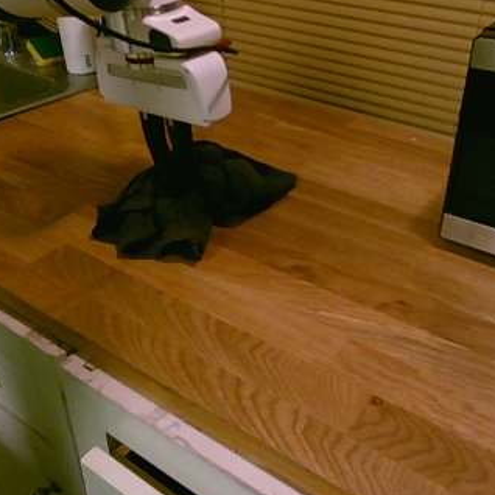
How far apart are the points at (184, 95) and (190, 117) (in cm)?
2.4
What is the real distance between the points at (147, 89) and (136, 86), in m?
0.020
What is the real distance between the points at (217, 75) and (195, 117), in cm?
5.1
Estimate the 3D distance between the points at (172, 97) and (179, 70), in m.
0.038
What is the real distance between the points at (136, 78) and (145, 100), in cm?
2.6
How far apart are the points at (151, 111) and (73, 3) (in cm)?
17.7
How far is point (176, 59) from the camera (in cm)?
62.3
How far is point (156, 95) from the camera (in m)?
0.686
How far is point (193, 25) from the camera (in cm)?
62.6
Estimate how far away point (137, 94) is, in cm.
70.9
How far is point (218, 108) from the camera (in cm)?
64.3
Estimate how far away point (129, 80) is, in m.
0.709
